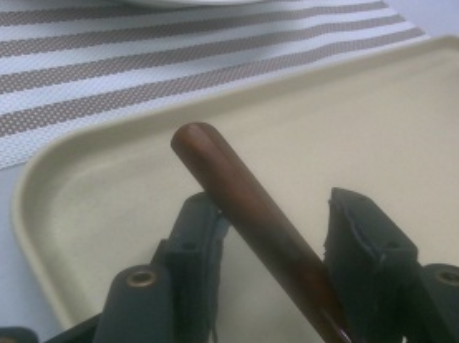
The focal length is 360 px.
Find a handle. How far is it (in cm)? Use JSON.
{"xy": [254, 204], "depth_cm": 8.7}
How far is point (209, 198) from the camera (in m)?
0.095
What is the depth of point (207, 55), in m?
0.203
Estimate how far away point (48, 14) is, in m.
0.182
